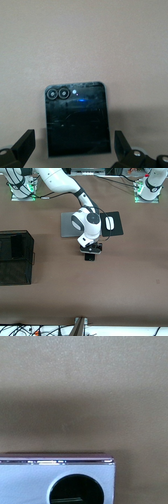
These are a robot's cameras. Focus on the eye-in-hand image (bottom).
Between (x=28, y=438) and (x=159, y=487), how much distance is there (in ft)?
0.303

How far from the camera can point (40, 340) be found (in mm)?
119

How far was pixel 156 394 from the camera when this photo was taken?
0.131m

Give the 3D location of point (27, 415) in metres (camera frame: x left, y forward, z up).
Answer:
(0.034, 0.126, 0.003)

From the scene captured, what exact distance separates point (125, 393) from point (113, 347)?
0.027m

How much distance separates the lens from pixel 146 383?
129mm

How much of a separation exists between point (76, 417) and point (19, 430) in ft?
0.116

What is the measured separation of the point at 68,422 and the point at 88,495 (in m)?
0.045

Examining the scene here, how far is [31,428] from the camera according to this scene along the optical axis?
0.128 meters

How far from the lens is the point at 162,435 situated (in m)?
0.136

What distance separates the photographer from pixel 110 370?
12.6 centimetres

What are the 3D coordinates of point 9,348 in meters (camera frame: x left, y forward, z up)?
(0.041, 0.118, 0.040)

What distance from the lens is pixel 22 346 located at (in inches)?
4.67

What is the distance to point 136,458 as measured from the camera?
138 millimetres

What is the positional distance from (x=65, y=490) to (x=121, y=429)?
0.163 ft

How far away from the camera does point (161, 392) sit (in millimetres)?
131

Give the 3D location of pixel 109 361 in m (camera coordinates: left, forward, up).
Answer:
(-0.014, 0.125, 0.033)

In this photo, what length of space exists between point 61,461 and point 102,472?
0.081ft
